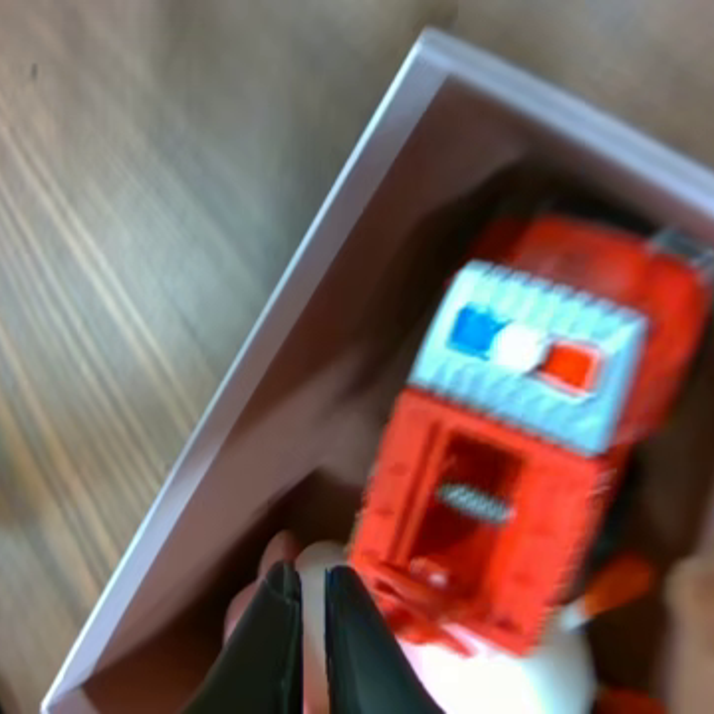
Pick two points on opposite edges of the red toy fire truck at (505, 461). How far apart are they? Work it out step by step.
Real size ~ 10.0 cm
Edge pixels: (423, 642), (612, 229)
Size in pixels = sqrt((612 - 423)**2 + (642 - 229)**2) = 454 px
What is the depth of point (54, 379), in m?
0.296
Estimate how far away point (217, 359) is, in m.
0.251
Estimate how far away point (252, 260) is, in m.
0.240
